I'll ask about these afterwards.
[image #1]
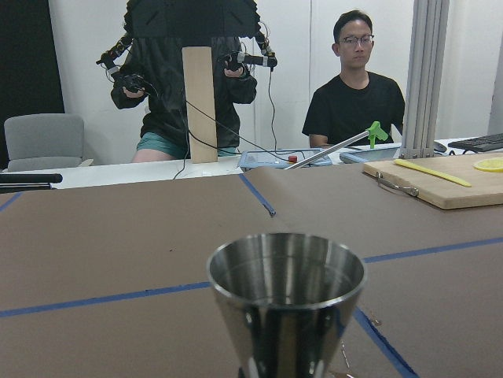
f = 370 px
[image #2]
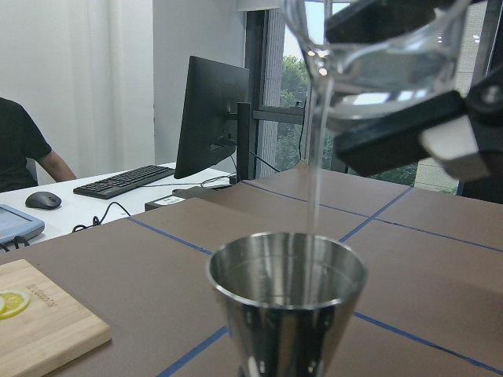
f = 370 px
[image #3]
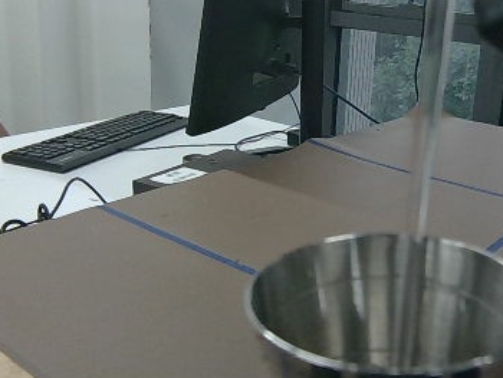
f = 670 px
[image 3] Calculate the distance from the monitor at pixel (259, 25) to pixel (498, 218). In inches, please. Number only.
20.2
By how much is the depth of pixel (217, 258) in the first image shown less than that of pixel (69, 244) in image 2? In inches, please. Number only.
18.0
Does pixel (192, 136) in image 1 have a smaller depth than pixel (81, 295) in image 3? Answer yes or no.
no
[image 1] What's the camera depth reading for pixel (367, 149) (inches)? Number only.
55.8
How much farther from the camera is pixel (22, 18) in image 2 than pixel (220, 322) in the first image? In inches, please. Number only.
76.4
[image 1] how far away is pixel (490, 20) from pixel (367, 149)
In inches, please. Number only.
64.0
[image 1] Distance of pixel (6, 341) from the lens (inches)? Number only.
10.9
